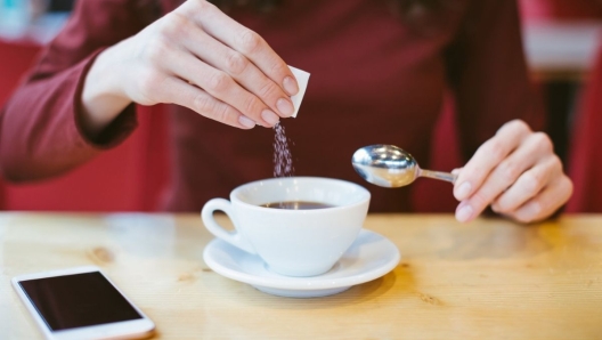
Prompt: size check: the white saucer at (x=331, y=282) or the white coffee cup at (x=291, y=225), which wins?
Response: For the white saucer at (x=331, y=282) versus the white coffee cup at (x=291, y=225), the larger object is the white saucer.

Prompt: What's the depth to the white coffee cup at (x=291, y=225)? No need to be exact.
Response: In camera coordinates, the white coffee cup at (x=291, y=225) has a depth of 70 centimetres.

